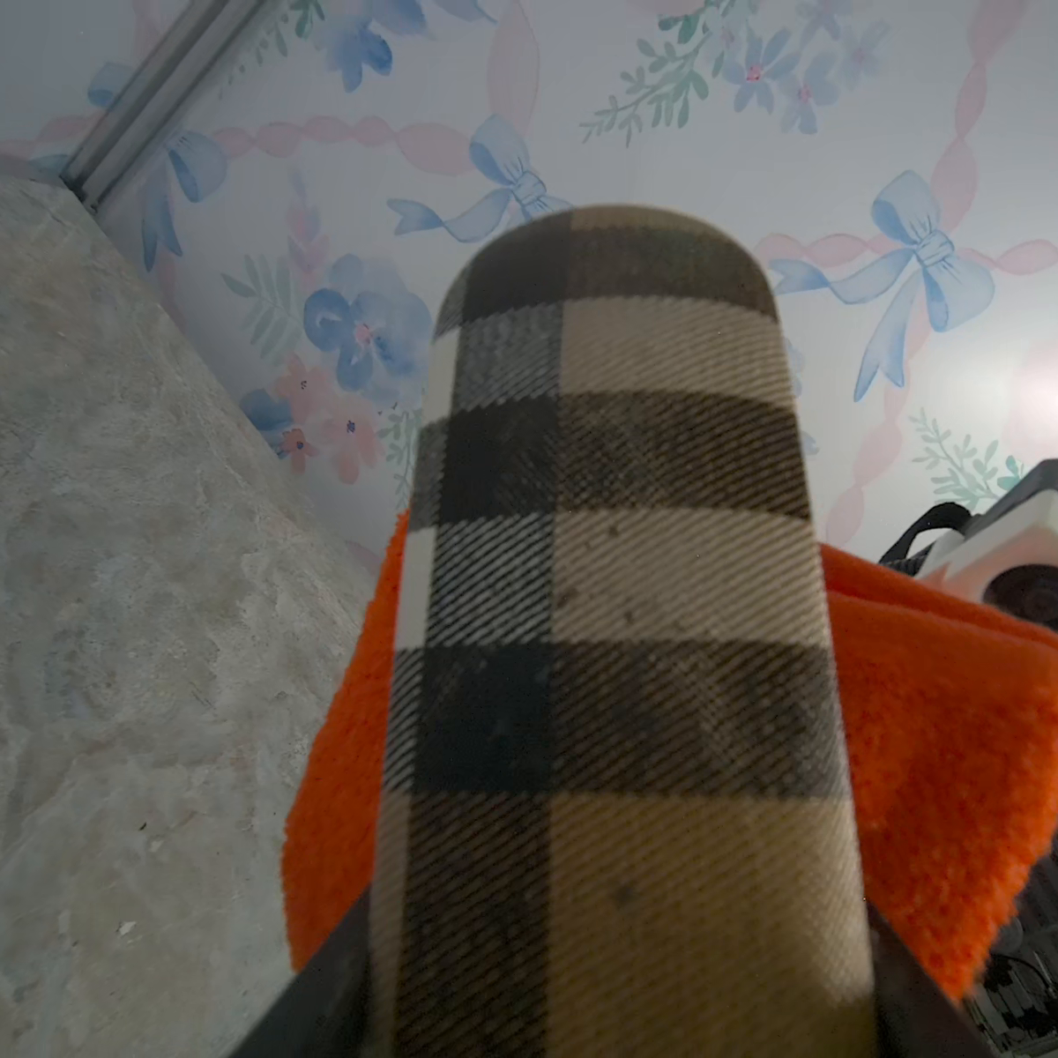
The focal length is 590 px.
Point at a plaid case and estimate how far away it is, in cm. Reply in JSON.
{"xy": [617, 861], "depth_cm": 6.9}
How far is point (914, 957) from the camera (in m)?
0.079
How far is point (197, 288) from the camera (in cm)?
66.2
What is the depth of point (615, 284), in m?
0.095
